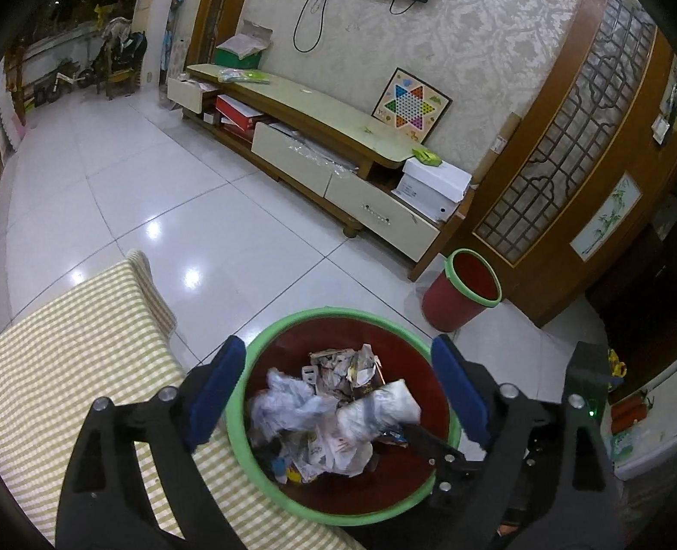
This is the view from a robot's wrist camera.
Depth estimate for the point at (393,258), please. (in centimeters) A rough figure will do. About 111 centimeters.
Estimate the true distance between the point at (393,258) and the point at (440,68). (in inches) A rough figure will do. About 35 inches.
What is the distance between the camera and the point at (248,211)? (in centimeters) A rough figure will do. Close to 101 centimeters.
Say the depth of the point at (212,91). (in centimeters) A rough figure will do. 102 centimeters or so.
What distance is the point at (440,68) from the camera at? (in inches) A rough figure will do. It's roughly 33 inches from the lens.
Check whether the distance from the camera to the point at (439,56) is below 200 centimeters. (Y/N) Y
